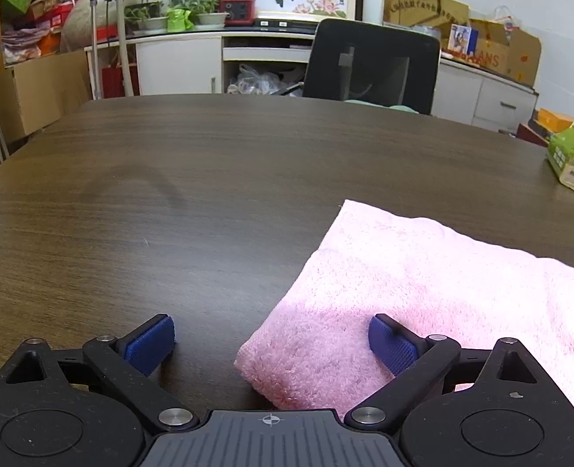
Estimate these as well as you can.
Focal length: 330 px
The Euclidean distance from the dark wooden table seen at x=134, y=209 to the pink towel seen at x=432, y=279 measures 214 mm.
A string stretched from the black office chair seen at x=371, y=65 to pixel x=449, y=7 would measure 1240 mm.
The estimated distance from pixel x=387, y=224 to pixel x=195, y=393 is 164 mm.
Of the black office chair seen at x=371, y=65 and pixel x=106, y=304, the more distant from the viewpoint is the black office chair seen at x=371, y=65.
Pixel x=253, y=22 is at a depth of 1451 mm.
